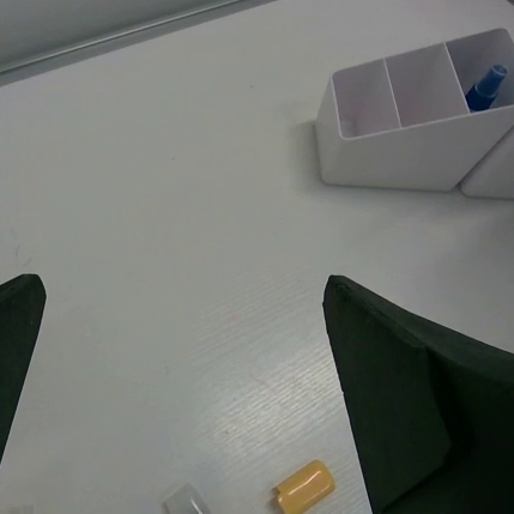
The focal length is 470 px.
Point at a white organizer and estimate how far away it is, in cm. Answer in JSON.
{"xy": [397, 127], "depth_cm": 41.3}
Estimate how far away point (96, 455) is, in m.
0.348
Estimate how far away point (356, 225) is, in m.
0.461
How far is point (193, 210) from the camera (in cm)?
46.4
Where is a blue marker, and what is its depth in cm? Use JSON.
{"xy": [482, 94], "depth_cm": 40.9}
